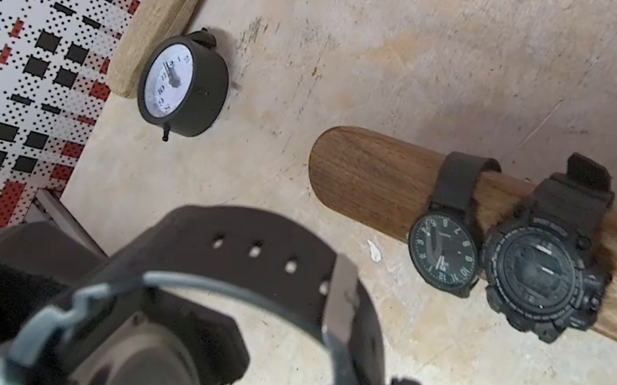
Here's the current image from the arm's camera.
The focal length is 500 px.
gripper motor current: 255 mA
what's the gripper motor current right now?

the gripper motor current is 255 mA.

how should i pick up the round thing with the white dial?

grip it gently by its dark sides and keep off the white face.

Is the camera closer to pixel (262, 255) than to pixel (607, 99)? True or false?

true

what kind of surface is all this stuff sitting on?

it's a pale, cream-colored surface with scuffs and stains.

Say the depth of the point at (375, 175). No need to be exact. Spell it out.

two hundred eighty millimetres

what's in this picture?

a few dark wristwatches, two of them strapped around a wooden bar, sit on a worn pale surface with a small round black clock or dial nearby and a blurry black strap up close.

